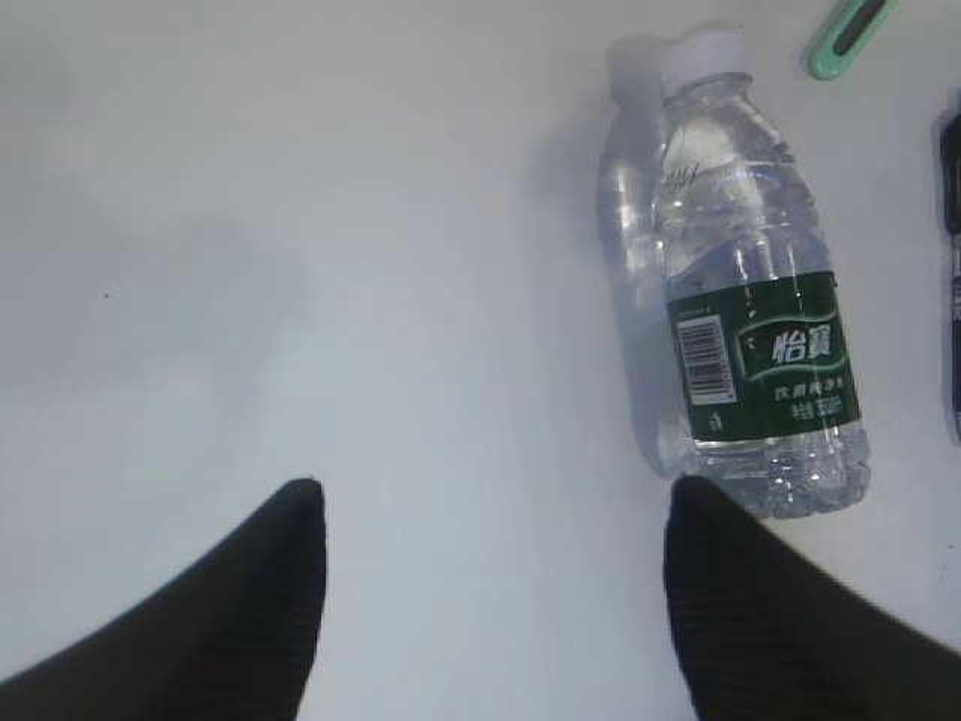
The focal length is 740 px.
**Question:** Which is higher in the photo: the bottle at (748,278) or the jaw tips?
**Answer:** the bottle at (748,278)

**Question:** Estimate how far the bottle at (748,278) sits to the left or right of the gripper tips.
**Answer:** right by 9.0 cm

